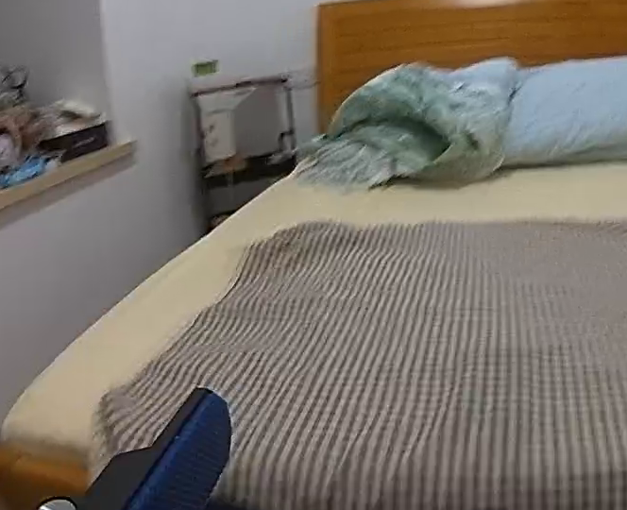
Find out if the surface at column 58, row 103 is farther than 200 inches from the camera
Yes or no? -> no
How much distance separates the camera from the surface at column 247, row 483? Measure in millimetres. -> 550
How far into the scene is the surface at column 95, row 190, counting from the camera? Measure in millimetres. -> 1903
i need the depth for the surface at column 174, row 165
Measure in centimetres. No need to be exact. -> 235
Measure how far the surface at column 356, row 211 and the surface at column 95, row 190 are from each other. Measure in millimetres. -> 1001
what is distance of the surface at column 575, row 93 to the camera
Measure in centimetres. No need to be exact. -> 157
